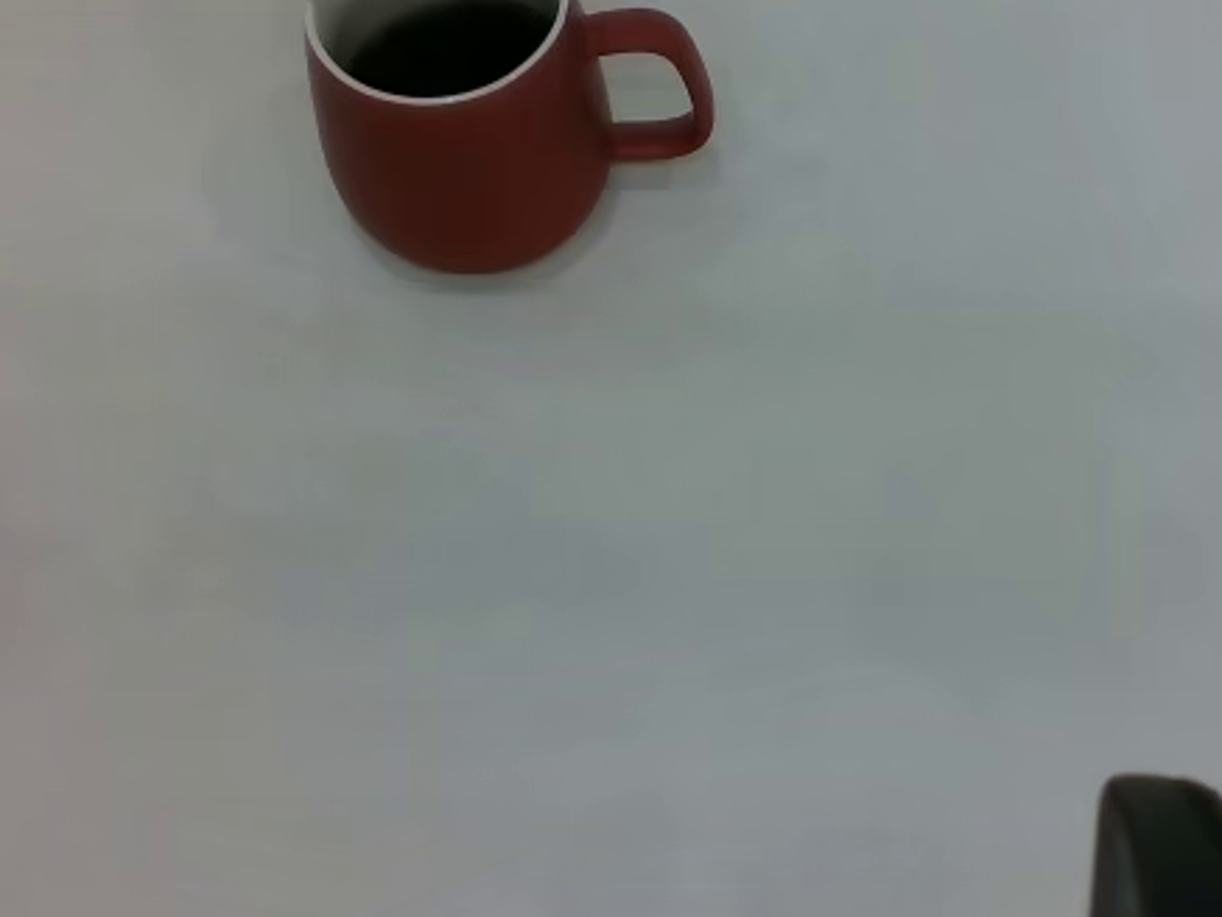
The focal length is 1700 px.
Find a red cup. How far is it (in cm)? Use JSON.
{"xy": [465, 102], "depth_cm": 48.0}
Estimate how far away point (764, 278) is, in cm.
56.6
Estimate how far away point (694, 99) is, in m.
0.58
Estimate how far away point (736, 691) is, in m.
0.50
